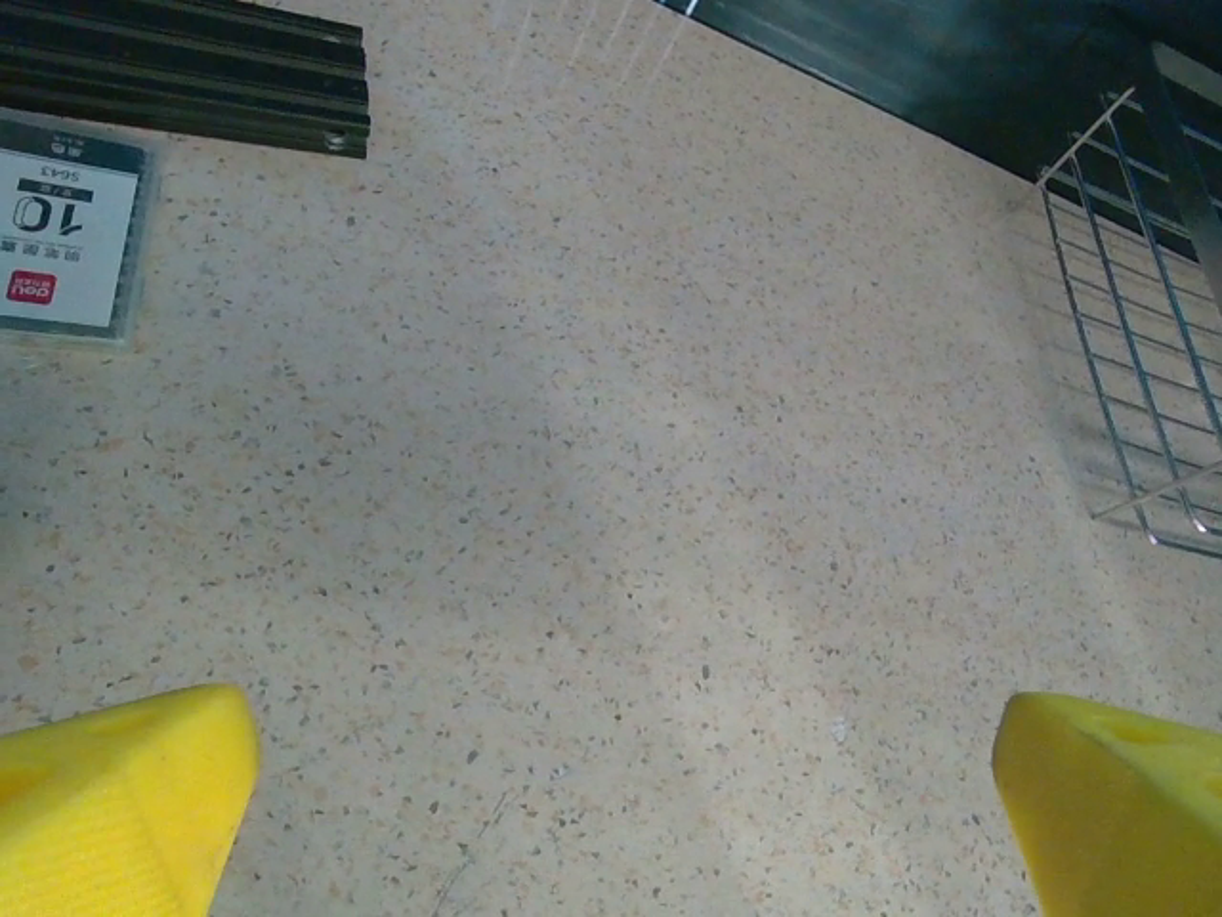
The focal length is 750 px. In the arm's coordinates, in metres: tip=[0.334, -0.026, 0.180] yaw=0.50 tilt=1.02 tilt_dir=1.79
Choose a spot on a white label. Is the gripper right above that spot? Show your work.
White label: at (65, 211)
Going straight down, the gripper lands at: (400, 797)
Error right in the image ≈ -0.141 m
Error up in the image ≈ 0.176 m
Image right, in the arm's axes = (cos(yaw), sin(yaw)) = (cos(0.50), sin(0.50)) = (0.878, 0.479)
Image up, in the arm's axes = (-sin(yaw), cos(yaw)) = (-0.479, 0.878)
Move = error right · image right + error up · image up = -0.141 · (0.878, 0.479) + 0.176 · (-0.479, 0.878) = (-0.208, 0.087) m
Goal = tip + move = (0.334, -0.026) + (-0.208, 0.087) = (0.126, 0.061) m
Distance to move = √((-0.208)² + 0.087²) = 0.225 m
Lined up (within 0.02 m)? 0.225 ≥ 0.02, so no
